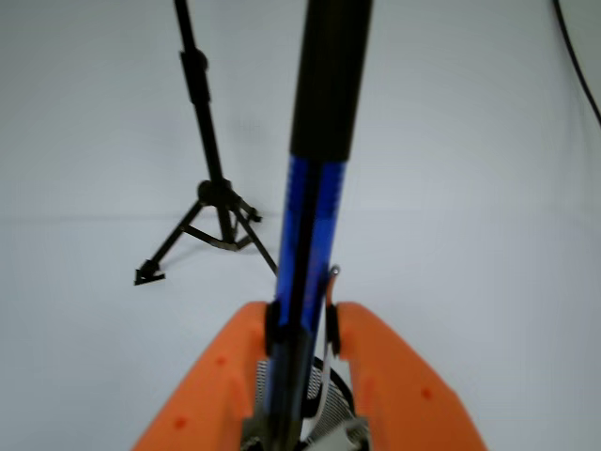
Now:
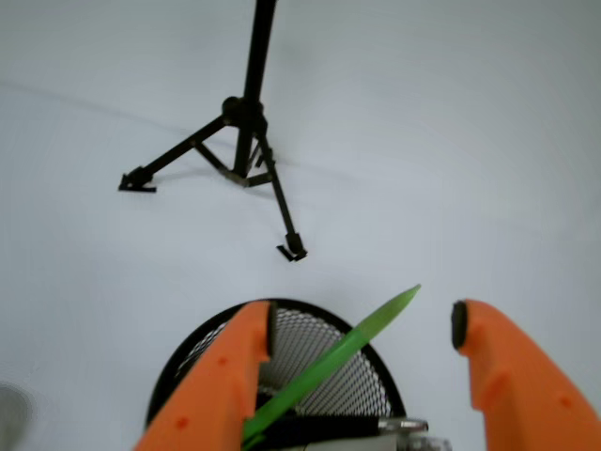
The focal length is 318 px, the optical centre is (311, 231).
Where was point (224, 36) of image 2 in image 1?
[189, 135]
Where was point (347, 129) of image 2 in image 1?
hidden
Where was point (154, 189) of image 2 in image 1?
[163, 275]
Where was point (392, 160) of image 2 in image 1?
[360, 186]
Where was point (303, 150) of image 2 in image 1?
[282, 202]
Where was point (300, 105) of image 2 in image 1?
[266, 167]
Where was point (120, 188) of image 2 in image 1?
[136, 282]
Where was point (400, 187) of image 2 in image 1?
[375, 207]
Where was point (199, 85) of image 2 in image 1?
[181, 178]
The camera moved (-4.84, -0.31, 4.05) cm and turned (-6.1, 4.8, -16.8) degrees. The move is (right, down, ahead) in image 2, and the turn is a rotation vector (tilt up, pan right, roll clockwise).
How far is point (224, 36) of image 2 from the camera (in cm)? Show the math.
Same point in image 1: (189, 135)
Lens distortion: small
Corrected for the turn = (189, 135) rotated by (6.1, -4.8, 16.8) degrees = (193, 55)
Disparity in x = 193 - 224 = -31 px
Pixels from centre = 193 - 311 = -118 px
Depth = (focal length * move right - pixels from centre * move ahead) / disparity = (318 * (-4.84) - (-118) * 4.05) / (-31) = (-1539.12 - (-477.9)) / (-31) = -1061.22 / (-31) = 34.2 cm
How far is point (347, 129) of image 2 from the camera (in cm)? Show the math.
Same point in image 1: hidden, so can't triangulate
Depth ~ 38.5 cm
